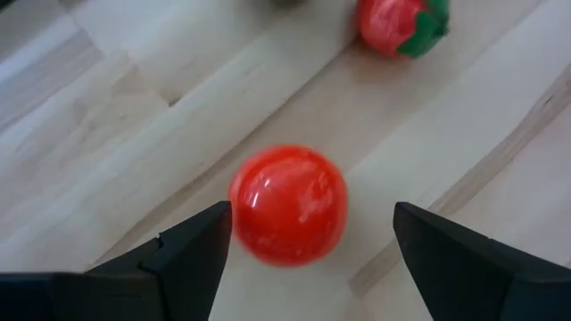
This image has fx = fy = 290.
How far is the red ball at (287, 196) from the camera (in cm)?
11.7
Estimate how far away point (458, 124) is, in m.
0.162
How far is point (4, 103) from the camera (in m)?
0.151
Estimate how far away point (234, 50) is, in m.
0.158
